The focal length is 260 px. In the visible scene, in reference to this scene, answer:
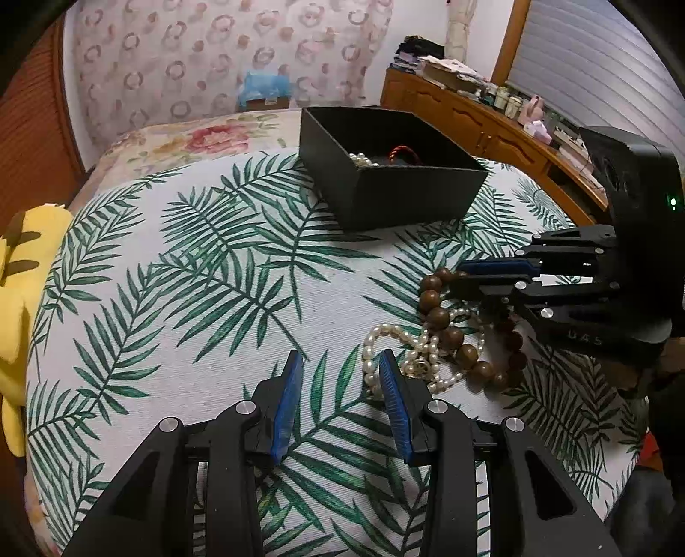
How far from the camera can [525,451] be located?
0.052m

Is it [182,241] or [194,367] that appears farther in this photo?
[182,241]

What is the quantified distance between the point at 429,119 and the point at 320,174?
1755 mm

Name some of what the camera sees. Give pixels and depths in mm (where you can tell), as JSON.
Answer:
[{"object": "black open box", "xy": [411, 193], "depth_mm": 174}, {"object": "floral bedspread", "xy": [192, 137], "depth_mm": 826}, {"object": "wooden sideboard", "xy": [479, 124], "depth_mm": 1124}, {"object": "brown wooden bead bracelet", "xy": [449, 330]}, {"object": "white pearl strand", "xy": [369, 353]}, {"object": "yellow plush toy", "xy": [17, 274]}]

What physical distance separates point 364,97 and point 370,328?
2275mm

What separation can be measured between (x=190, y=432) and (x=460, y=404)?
5.23 inches

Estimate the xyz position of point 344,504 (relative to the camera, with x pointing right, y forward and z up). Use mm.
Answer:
(1, 93, -98)

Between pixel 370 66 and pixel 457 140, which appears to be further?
pixel 370 66

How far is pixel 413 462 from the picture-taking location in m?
0.064

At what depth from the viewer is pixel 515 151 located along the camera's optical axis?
39.23 inches

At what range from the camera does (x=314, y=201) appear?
20.5 centimetres

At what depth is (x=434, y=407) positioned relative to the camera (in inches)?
3.00

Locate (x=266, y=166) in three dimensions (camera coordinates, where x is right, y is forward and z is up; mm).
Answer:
(-73, 227, 121)

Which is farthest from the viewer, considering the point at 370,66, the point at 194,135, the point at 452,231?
the point at 370,66

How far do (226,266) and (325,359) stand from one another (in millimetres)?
87

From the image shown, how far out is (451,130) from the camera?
1.318 m

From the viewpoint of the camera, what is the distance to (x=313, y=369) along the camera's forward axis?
5.13 inches

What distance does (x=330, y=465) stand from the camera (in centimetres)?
10.4
